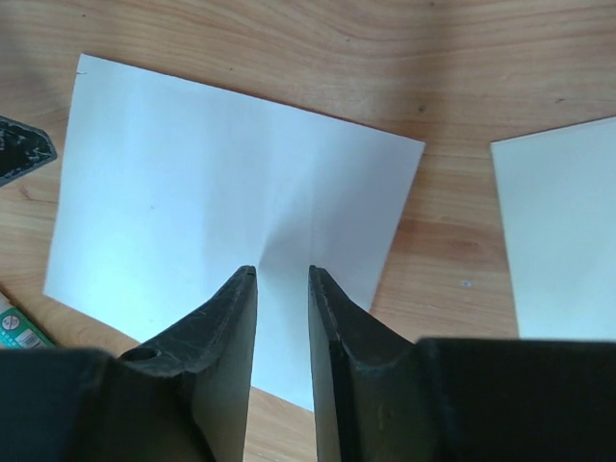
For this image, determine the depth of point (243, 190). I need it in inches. 6.6 in
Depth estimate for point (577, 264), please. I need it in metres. 0.140 m
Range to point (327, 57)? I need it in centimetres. 13.7 cm
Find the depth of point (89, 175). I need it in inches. 7.5 in
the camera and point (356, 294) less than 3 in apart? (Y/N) N
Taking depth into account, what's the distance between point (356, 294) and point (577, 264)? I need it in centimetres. 7.6 cm
